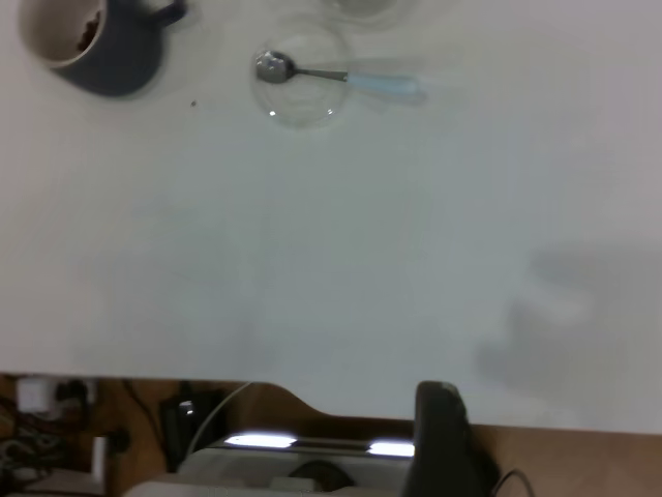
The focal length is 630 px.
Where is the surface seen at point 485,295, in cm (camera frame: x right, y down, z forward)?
(12.3, 3.2, 48.5)

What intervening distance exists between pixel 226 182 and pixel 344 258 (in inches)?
4.80

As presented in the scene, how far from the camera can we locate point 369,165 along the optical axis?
1.664 ft

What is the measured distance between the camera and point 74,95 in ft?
1.87

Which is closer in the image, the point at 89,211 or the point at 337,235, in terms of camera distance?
the point at 337,235

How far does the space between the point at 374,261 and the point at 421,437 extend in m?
0.40

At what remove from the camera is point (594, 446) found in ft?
3.66

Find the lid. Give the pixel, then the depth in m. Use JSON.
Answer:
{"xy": [300, 103], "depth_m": 0.521}

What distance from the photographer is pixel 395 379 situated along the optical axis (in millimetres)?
500

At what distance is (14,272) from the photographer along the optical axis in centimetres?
58.2

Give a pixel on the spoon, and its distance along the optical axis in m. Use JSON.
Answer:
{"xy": [341, 76], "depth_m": 0.512}

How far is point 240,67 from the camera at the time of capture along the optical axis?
1.749 feet

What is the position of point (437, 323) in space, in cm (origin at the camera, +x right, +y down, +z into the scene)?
(8.7, 5.5, 49.4)

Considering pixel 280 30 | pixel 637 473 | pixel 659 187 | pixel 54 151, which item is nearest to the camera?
pixel 659 187

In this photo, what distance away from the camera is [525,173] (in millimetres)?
479

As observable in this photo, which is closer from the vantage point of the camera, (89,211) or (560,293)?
(560,293)

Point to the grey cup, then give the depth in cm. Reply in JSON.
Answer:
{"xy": [98, 52], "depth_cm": 46.9}

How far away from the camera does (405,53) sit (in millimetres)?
501

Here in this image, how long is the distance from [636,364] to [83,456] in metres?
1.14

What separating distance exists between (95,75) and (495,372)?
38.3cm
